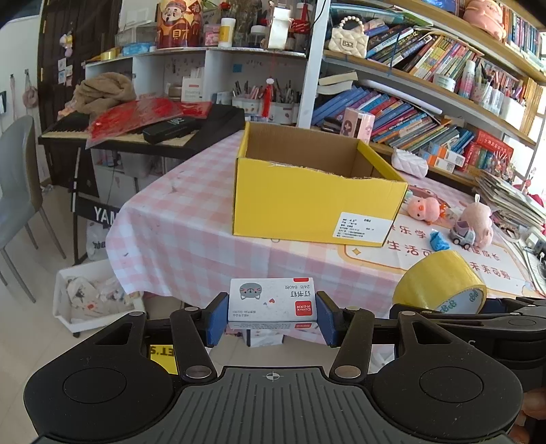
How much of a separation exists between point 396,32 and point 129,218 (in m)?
0.949

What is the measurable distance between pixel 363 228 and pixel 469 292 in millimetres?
210

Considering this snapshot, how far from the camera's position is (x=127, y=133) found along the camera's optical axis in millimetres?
671

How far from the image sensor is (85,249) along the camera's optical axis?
3.911 ft

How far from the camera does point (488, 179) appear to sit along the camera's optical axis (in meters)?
0.628

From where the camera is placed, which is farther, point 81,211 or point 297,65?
point 81,211

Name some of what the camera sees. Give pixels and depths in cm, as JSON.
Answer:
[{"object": "staple box", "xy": [272, 301], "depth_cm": 14.2}, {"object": "yellow cardboard box", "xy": [317, 202], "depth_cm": 33.5}]

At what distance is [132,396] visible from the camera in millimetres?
46

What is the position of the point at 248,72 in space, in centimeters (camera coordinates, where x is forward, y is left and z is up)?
(98.6, 12.0, 74.0)

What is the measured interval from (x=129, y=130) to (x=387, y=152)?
863mm

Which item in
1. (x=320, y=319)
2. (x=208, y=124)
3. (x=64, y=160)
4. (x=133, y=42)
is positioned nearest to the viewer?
(x=320, y=319)

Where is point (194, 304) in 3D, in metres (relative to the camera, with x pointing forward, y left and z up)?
(0.493, 0.164, -0.141)

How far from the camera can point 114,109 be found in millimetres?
783

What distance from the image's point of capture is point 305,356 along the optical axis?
0.979 metres

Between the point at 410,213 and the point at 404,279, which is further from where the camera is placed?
the point at 410,213

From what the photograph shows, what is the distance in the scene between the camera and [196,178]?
492 millimetres

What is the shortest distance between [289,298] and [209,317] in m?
0.055

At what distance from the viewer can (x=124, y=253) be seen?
17.30 inches
